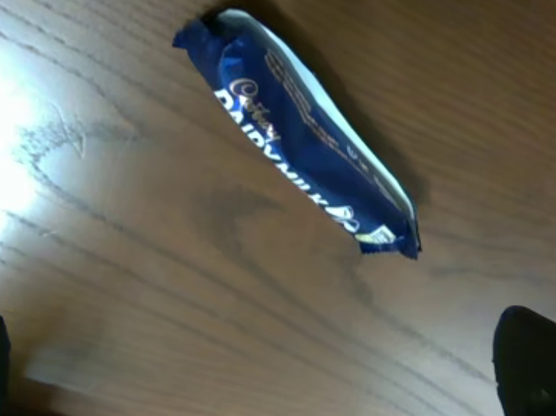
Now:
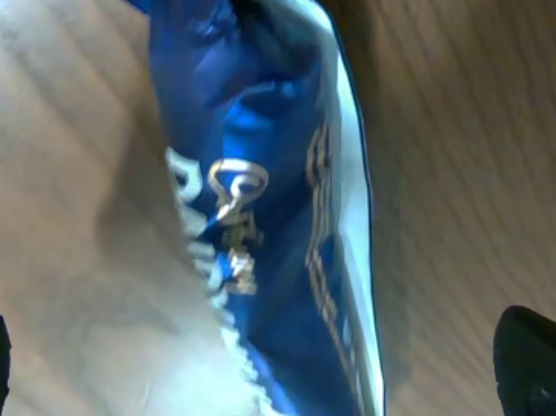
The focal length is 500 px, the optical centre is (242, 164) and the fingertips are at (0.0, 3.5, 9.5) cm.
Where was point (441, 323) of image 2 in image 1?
[421, 137]
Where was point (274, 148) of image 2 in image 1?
[248, 68]
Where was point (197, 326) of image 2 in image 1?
[287, 197]
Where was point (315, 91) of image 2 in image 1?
[253, 40]
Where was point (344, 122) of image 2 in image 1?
[281, 48]
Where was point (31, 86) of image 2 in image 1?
[156, 102]
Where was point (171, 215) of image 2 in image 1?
[241, 136]
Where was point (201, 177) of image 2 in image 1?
[230, 95]
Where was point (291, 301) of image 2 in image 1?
[306, 142]
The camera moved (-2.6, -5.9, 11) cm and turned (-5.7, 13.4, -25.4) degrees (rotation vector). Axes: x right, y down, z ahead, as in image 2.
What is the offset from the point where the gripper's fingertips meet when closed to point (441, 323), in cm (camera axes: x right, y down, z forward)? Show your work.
Match in image 1: (421, 137)
Lens distortion: small
Without the rotation = (421, 137) rotated by (5.7, -13.4, 25.4) degrees = (306, 142)
Parallax in y = 142 - 323 = -181 px
Pixels from centre = 142 - 164 = -22 px
Depth = (focal length × move down - pixels from centre × move ahead) / parallax = (500 × (-5.9) - (-22) × 11) / (-181) = (-2950 - (-242)) / (-181) = -2708 / (-181) = 15.0 cm
Right of the camera = (x - centre x) × depth / focal length = (441 - 242) × 15.0 / 500 = 6.0 cm
Down from the camera = (y - centre y) × depth / focal length = (323 - 164) × 15.0 / 500 = 4.8 cm
From the fingertips = (right, down, depth) - fingertips = (6.0, 4.8, 15.0) - (0.0, 3.5, 9.5) = (6.0, 1.3, 5.5) cm
Is that point where the fingertips would close? no
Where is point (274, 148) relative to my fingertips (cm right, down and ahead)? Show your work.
Match in image 1: (248, 68)
Lens distortion: small
Without the rotation = (248, 68) rotated by (5.7, -13.4, 25.4) degrees = (186, 1)
Parallax in y = 1 - 148 = -147 px
Pixels from centre = 1 - 164 = -163 px
Depth = (focal length × move down - pixels from centre × move ahead) / parallax = (500 × (-5.9) - (-163) × 11) / (-147) = (-2950 - (-1793)) / (-147) = -1157 / (-147) = 7.9 cm
Right of the camera = (x - centre x) × depth / focal length = (274 - 242) × 7.9 / 500 = 0.5 cm
Down from the camera = (y - centre y) × depth / focal length = (148 - 164) × 7.9 / 500 = -0.3 cm
From the fingertips = (right, down, depth) - fingertips = (0.5, -0.3, 7.9) - (0.0, 3.5, 9.5) = (0.5, -3.8, -1.6) cm
Is that point where the fingertips would close? no
